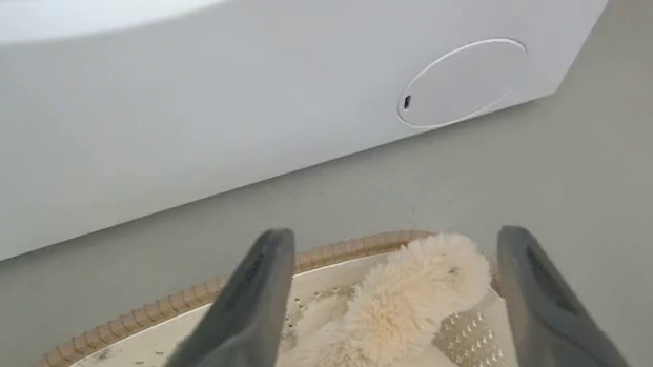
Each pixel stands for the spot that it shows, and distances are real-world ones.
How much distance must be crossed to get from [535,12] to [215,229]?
324 mm

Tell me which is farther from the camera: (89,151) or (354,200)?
(354,200)

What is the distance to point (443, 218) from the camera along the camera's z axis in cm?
47.4

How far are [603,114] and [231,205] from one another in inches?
15.11

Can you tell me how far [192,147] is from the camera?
15.49 inches

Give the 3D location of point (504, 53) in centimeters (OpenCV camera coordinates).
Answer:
(14.0, -10.3, 40.0)

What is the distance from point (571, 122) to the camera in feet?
1.66

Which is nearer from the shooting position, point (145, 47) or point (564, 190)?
point (145, 47)

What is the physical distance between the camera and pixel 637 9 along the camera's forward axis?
564 millimetres

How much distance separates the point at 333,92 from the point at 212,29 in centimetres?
10.8

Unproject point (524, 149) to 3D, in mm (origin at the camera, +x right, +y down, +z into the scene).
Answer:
(196, -34, 497)

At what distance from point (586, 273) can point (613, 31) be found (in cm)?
29.4

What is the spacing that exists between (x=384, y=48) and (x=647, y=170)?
315mm

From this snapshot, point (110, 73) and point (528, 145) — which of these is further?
point (528, 145)

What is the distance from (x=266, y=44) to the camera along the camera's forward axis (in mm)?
320

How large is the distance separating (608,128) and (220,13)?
0.40 m

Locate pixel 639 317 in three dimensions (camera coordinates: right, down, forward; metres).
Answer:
(0.276, 0.118, 0.417)

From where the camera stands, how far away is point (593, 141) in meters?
0.49

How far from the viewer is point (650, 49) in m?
0.54

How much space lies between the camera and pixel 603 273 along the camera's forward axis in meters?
0.44

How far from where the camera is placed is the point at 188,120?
0.36 meters
